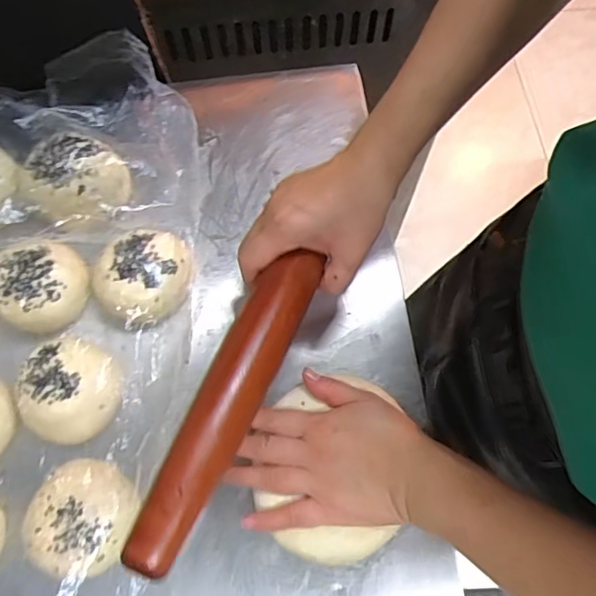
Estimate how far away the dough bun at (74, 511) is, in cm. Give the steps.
Edge pixels: (81, 458), (81, 579)
Actual span: about 9.1 cm
Span in pixels = 579 - 458 = 121 px
Focal length: about 520 px
Depth = focal length * actual span / span in pixels = 520 * 9.1 / 121 = 39.1 cm
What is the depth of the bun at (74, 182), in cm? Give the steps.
Edge pixels: (18, 179), (131, 178)
Actual span: about 10.3 cm
Span in pixels = sqrt((131 - 18)^2 + (179 - 178)^2) = 113 px
Depth = focal length * actual span / span in pixels = 520 * 10.3 / 113 = 47.4 cm
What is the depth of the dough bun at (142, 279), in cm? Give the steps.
Edge pixels: (141, 229), (141, 329)
Actual span: about 8.7 cm
Span in pixels = 329 - 229 = 100 px
Depth = focal length * actual span / span in pixels = 520 * 8.7 / 100 = 45.2 cm
